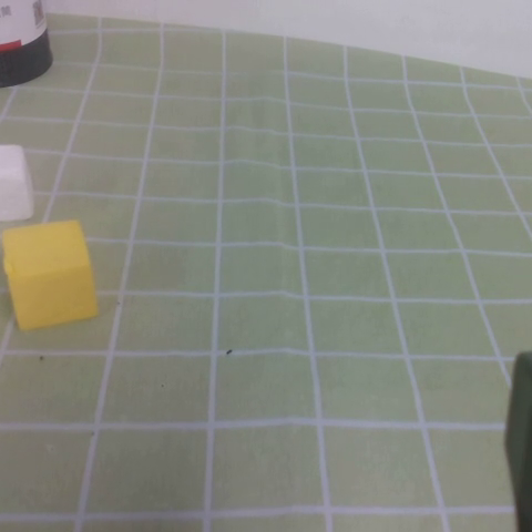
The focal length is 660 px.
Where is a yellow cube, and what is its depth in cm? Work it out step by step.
Location: (47, 259)
Endpoints: (39, 225), (59, 324)
Size in the image = √((59 - 39)² + (324 - 225)²) = 101 px
Real size ≈ 4.8 cm
Distance from the camera = focal length × real size / size in the image = 660 × 4.8 / 101 = 31.4 cm
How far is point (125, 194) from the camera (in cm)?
40.8
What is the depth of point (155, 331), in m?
0.331
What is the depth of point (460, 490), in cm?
29.0
